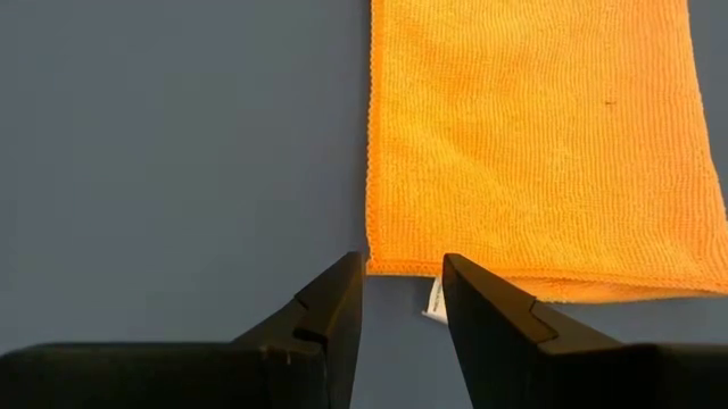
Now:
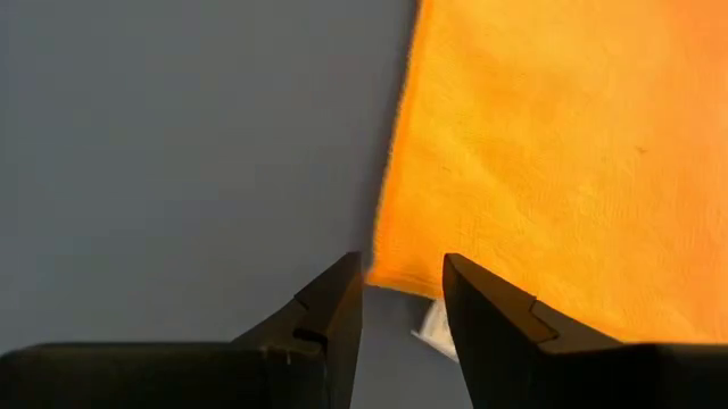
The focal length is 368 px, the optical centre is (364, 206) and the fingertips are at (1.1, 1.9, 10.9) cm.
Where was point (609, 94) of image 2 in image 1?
[565, 59]
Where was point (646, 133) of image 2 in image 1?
[609, 87]
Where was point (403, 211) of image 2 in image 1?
[389, 205]
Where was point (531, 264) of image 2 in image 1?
[520, 229]
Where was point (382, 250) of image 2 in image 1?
[376, 243]
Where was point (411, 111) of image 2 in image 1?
[380, 115]
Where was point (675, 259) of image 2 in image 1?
[660, 197]
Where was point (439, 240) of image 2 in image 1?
[426, 223]
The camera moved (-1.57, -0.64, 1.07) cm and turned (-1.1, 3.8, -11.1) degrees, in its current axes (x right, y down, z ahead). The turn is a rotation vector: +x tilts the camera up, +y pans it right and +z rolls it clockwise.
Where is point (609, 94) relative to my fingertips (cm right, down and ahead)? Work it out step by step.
In image 1: (565, 59)
Lens distortion: small
With the camera's turn undone = (565, 59) rotated by (1.1, -3.8, 11.1) degrees = (560, 94)
Disparity in x = 560 - 609 = -49 px
Pixels from centre = 560 - 364 = 196 px
Depth = (focal length · move right - pixels from centre · move ahead) / disparity = (368 · (-1.57) - 196 · 1.07) / (-49) = (-577.76 - 209.72) / (-49) = -787.48 / (-49) = 16.1 cm
Right of the camera = (x - centre x) · depth / focal length = (609 - 364) · 16.1 / 368 = 10.7 cm
Down from the camera = (y - centre y) · depth / focal length = (94 - 206) · 16.1 / 368 = -4.9 cm
Offset = (right, down, depth) - fingertips = (10.7, -4.9, 16.1) - (1.1, 1.9, 10.9) = (9.6, -6.8, 5.2) cm
Between the fingers? no
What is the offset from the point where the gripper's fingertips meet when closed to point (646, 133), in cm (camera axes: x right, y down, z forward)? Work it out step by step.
In image 1: (609, 87)
Lens distortion: small
With the camera's turn undone = (609, 87) rotated by (1.1, -3.8, 11.1) degrees = (594, 130)
Disparity in x = 594 - 646 = -52 px
Pixels from centre = 594 - 364 = 230 px
Depth = (focal length · move right - pixels from centre · move ahead) / disparity = (368 · (-1.57) - 230 · 1.07) / (-52) = (-577.76 - 246.1) / (-52) = -823.86 / (-52) = 15.8 cm
Right of the camera ≈ 12.3 cm
Down from the camera ≈ -3.2 cm
Offset = (right, down, depth) - fingertips = (12.3, -3.2, 15.8) - (1.1, 1.9, 10.9) = (11.2, -5.1, 4.9) cm
Between the fingers? no
